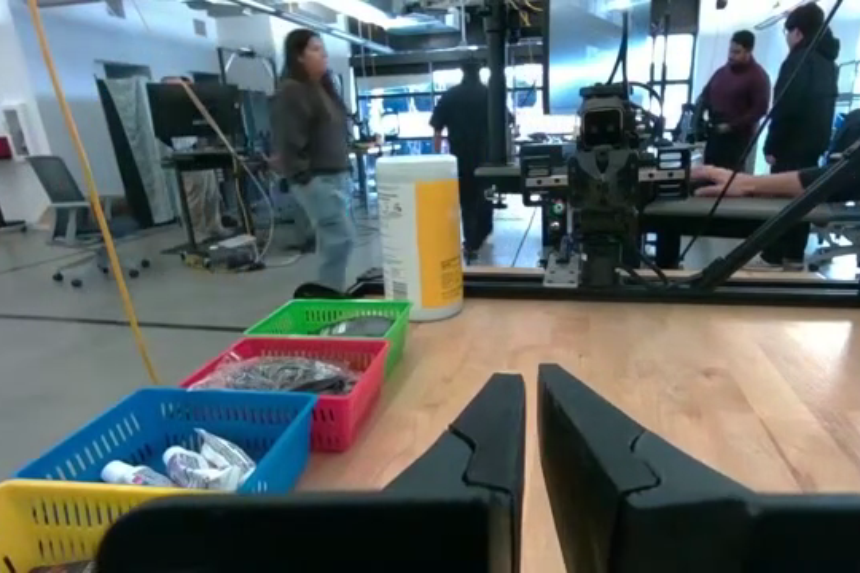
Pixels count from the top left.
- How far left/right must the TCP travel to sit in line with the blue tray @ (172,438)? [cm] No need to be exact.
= 26 to the left
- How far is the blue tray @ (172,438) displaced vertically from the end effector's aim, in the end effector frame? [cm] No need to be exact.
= 19 down
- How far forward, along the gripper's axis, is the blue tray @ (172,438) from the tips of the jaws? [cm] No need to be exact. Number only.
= 25
